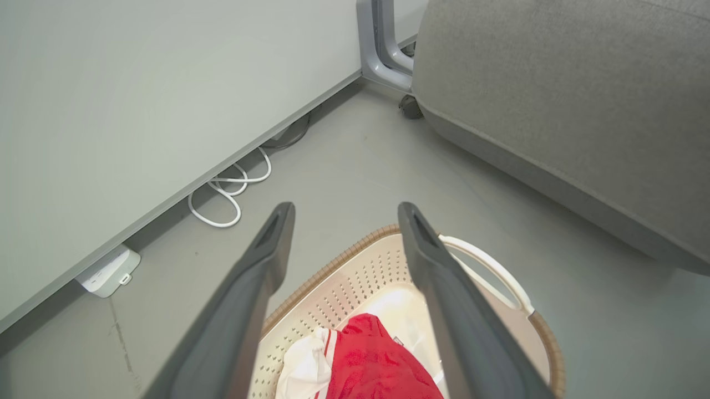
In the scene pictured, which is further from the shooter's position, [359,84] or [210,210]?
[359,84]

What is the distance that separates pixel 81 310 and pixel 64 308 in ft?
0.14

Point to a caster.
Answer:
[410, 107]

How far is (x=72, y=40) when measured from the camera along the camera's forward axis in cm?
30.0

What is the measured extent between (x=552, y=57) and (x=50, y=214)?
704 mm

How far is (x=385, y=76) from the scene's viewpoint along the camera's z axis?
665mm

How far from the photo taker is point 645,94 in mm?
257

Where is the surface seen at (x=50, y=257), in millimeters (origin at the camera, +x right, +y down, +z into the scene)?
(-477, 105, 401)

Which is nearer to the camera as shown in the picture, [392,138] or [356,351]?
[356,351]

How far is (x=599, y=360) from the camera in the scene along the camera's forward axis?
0.34 m

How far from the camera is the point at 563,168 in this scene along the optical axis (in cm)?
37.0

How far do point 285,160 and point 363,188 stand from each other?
0.20 m

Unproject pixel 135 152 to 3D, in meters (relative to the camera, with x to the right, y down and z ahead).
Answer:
(-0.343, -0.061, 0.416)

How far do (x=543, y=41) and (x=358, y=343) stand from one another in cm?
43.3

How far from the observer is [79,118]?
345mm

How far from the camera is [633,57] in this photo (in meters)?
0.25

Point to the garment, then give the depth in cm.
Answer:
[378, 361], 32.4 cm

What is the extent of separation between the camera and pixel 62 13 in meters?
0.28
